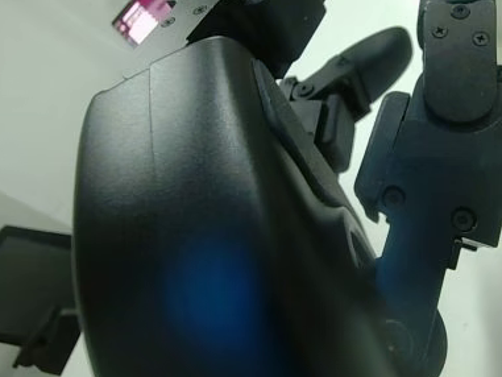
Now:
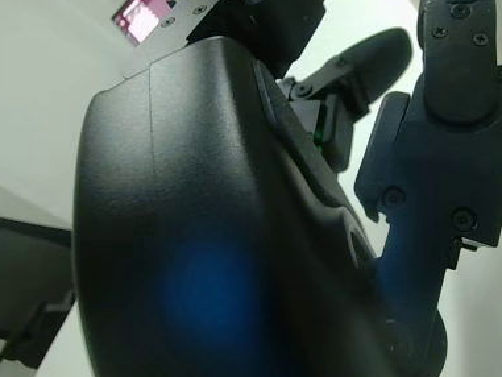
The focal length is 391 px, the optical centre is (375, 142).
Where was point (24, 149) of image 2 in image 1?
[28, 158]
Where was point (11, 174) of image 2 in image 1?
[16, 183]
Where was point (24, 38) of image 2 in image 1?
[23, 47]
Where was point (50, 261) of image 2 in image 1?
[61, 268]
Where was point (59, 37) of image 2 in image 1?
[59, 45]
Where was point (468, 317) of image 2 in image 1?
out of view
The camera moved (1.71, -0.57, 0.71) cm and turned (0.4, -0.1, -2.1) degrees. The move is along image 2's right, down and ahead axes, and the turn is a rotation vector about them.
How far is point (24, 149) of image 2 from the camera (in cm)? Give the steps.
In image 1: (28, 158)
Lens distortion: small
Corrected for the turn = (28, 158) rotated by (-0.4, 0.1, 2.1) degrees = (29, 148)
Parallax in x = 29 - 24 = 5 px, too small to triangulate
Depth by eye ~ 159.0 cm
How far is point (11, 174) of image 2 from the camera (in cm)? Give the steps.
In image 1: (16, 183)
Lens distortion: too large to triangulate
Depth by eye ~ 152.3 cm
